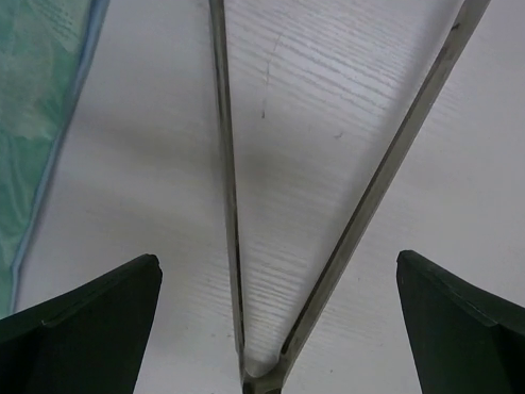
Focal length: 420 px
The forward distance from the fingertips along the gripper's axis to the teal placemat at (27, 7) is 97 millimetres.
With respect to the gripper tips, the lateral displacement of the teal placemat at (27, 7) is 106 millimetres to the left.
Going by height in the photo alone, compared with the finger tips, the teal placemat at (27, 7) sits higher.
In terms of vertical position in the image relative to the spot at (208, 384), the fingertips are further up.
